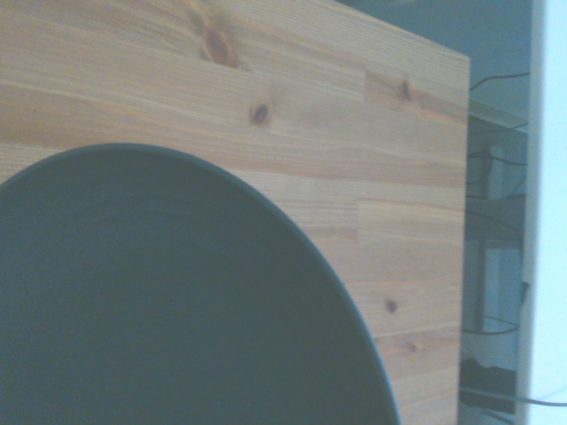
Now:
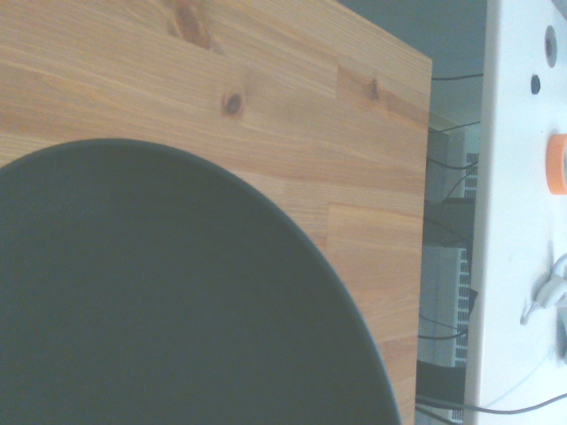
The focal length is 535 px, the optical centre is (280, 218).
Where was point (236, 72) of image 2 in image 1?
[263, 85]
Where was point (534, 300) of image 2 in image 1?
out of view
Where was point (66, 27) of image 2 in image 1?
[111, 60]
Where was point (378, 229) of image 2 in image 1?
[413, 223]
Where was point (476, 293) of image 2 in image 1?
[527, 285]
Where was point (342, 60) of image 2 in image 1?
[369, 66]
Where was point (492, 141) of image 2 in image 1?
[542, 132]
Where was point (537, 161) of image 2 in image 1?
out of view
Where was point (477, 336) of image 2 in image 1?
[529, 329]
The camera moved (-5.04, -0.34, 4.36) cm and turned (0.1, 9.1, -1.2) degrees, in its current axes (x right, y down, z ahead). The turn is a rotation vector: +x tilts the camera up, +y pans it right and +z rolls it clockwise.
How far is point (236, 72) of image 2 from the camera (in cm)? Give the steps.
Match in image 1: (263, 85)
Lens distortion: small
With the camera's turn undone = (263, 85) rotated by (-0.1, -9.1, 1.2) degrees = (180, 82)
Parallax in x = 180 - 236 = -56 px
Pixels from centre = 180 - 280 = -100 px
Depth = (focal length * move right - pixels from centre * move ahead) / parallax = (535 * (-5.04) - (-100) * 4.36) / (-56) = (-2696.4 - (-436)) / (-56) = -2260.4 / (-56) = 40.4 cm
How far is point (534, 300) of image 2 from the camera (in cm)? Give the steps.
Match in image 1: out of view, so can't triangulate
Depth ~ 85.6 cm
